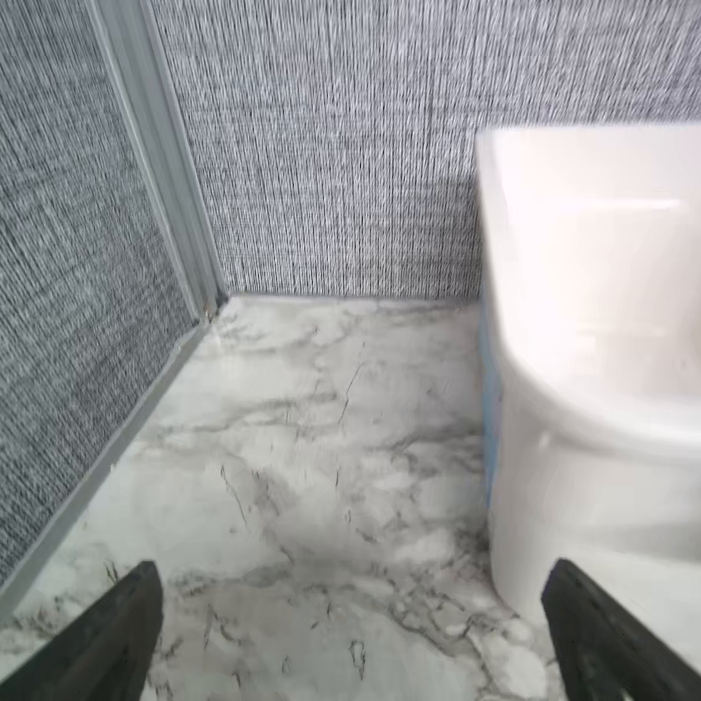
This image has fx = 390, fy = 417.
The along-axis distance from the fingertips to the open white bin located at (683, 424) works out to 0.8 in.
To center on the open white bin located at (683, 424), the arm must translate right.
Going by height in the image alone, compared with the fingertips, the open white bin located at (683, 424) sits higher.
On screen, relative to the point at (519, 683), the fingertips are higher.
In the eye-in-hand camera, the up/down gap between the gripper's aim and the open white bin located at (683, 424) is 1.1 in up.
